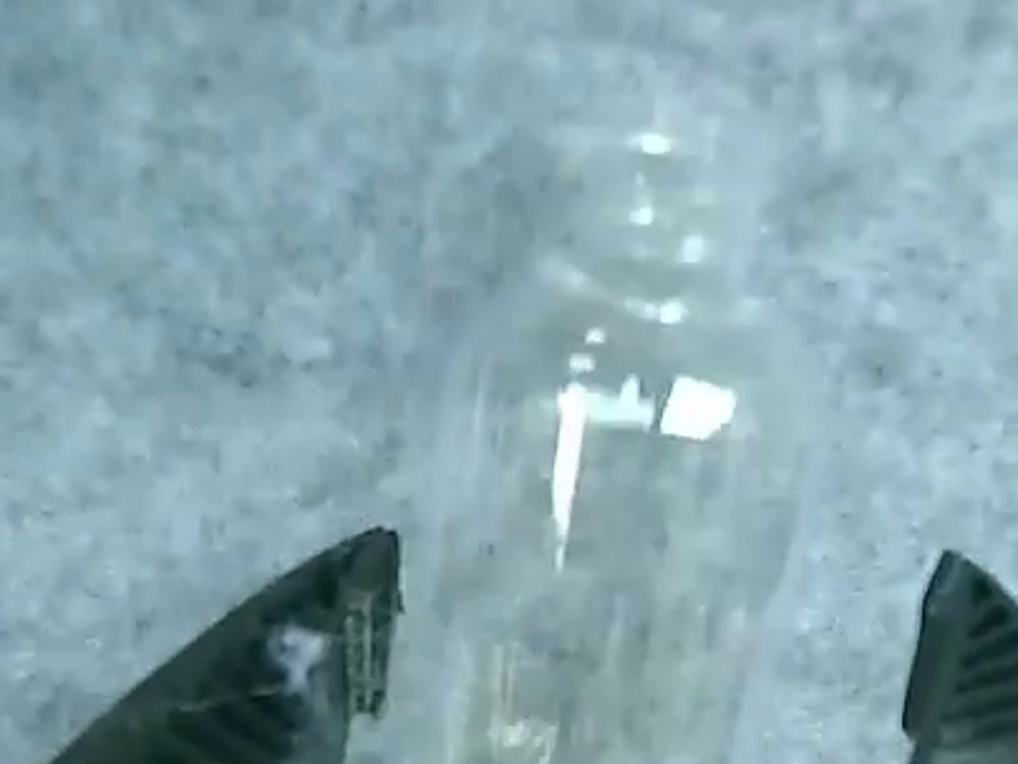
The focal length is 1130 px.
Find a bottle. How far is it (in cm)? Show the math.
Pixel: (598, 555)
Endpoints: (421, 526), (783, 575)
Span in the image = sqrt((783 - 421)^2 + (575 - 526)^2) = 365 px
Physical span ≈ 4.8 cm
Depth = focal length * physical span / span in the image = 1130 * 4.8 / 365 = 14.9 cm
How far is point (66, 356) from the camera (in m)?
0.139
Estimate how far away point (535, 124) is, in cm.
13.3
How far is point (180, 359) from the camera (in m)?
0.140
